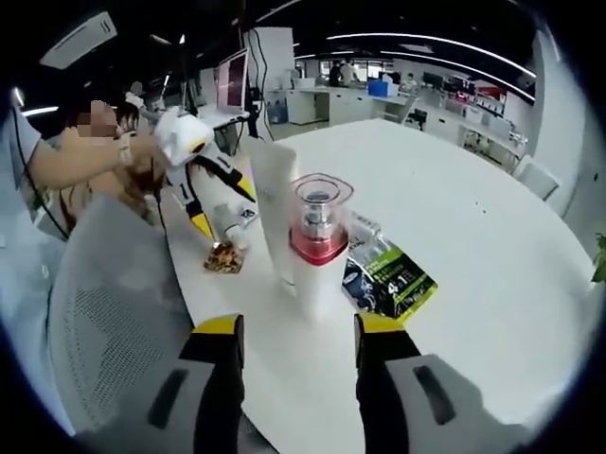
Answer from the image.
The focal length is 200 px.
Prompt: Camera distance of pixel [448, 184]? (in inches)
Response: Around 16.5 in

Prompt: Camera distance of the red collar at pixel [316, 248]? (in inches)
Response: Around 5.2 in

Prompt: Camera distance of the green packet at pixel [390, 276]? (in inches)
Response: Around 9.6 in

Prompt: Camera distance of pixel [332, 134]? (in inches)
Response: Around 28.2 in

Prompt: Camera distance of pixel [397, 186]? (in inches)
Response: Around 16.4 in

Prompt: Camera distance of pixel [258, 255]? (in inches)
Response: Around 11.7 in

